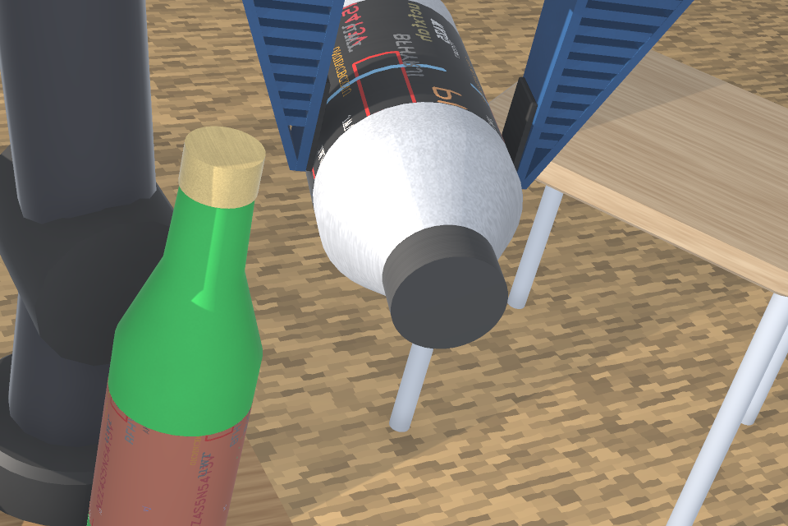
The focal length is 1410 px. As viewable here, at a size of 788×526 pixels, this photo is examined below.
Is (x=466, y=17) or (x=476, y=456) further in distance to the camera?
(x=466, y=17)

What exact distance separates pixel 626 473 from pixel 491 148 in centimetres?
158.4

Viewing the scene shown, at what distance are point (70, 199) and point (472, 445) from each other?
1.347m

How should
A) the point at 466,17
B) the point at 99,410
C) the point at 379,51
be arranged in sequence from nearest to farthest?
the point at 379,51
the point at 99,410
the point at 466,17

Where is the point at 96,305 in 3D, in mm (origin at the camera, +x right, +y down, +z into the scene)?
(-125, 18, 594)

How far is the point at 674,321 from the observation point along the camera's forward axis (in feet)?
7.317

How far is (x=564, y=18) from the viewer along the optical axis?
0.372 m

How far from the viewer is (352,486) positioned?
175.8cm

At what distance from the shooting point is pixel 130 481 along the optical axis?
577 mm

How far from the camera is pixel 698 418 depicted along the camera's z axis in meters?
2.035

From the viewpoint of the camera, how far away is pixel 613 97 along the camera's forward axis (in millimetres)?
1762

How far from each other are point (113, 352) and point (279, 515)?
17.1 cm

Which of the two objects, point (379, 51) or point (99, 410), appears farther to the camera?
point (99, 410)

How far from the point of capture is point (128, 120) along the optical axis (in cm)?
56.4

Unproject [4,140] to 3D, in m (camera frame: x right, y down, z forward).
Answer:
(-0.613, -0.193, 2.224)

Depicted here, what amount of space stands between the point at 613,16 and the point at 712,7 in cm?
316.3

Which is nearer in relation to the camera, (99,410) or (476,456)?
(99,410)

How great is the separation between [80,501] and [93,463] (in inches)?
0.72

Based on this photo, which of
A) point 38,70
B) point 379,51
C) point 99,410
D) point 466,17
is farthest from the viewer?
point 466,17

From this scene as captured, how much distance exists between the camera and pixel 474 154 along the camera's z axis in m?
0.367

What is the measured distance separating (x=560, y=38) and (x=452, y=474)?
1481 millimetres

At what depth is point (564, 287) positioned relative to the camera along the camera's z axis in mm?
2240

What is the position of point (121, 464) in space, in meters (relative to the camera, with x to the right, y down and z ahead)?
(-0.111, 0.082, 0.576)
